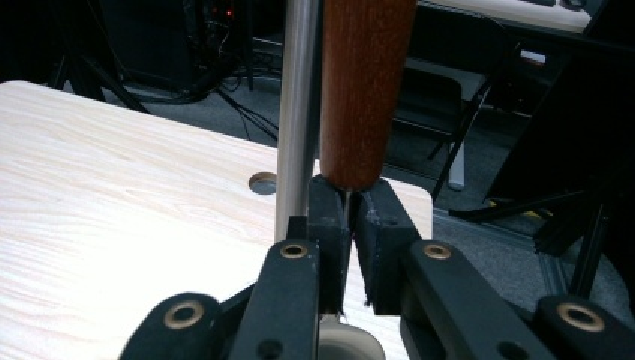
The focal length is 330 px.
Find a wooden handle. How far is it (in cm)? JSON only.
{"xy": [367, 24], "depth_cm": 7.0}
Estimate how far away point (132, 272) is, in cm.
36.2
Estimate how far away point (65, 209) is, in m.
0.41
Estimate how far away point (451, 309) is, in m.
0.06
